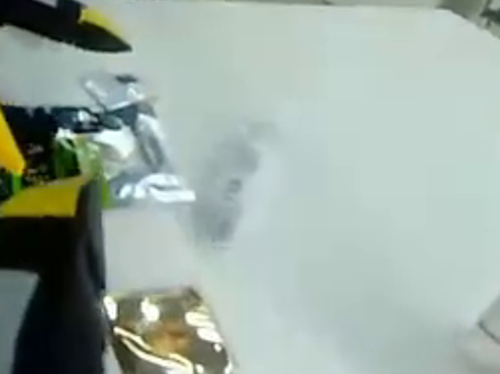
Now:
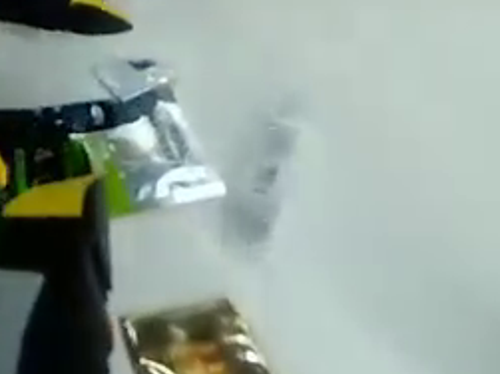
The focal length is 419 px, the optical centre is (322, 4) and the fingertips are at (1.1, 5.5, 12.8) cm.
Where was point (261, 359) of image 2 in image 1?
[220, 339]
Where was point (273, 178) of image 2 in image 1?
[239, 190]
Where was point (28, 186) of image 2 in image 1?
[23, 182]
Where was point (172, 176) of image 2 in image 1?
[149, 180]
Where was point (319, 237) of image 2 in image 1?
[275, 245]
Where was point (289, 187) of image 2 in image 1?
[251, 200]
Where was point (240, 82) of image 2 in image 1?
[214, 105]
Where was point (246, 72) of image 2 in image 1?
[220, 97]
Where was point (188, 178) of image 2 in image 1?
[163, 182]
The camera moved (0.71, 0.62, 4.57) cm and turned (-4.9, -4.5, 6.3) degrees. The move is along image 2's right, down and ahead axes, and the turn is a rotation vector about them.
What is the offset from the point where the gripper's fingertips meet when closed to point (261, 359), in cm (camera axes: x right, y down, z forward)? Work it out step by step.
Match in image 1: (220, 339)
Lens distortion: noticeable, but triangulation still works here
With the camera's turn undone = (220, 339) rotated by (4.9, 4.5, -6.3) degrees = (292, 287)
Disparity in y = 287 - 359 = -72 px
Pixels from centre = 287 - 4 = 283 px
Depth = (focal length * move down - pixels from centre * move ahead) / disparity = (419 * 0.62 - 283 * 4.57) / (-72) = (259.78 - 1293.31) / (-72) = -1033.53 / (-72) = 14.4 cm
Right of the camera: about -2.9 cm
Down from the camera: about 16.9 cm
Offset = (right, down, depth) - fingertips = (-2.9, 16.9, 14.4) - (1.1, 5.5, 12.8) = (-4.0, 11.4, 1.6) cm
Between the fingers? no
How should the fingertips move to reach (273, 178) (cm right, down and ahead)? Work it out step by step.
Match in image 1: (239, 190)
Lens distortion: too large to triangulate
Estimated depth: about 22.8 cm
Right of the camera: about -2.8 cm
Down from the camera: about 10.1 cm
Offset = (right, down, depth) - fingertips = (-2.8, 10.1, 22.8) - (1.1, 5.5, 12.8) = (-3.9, 4.6, 10.0) cm
Between the fingers? no
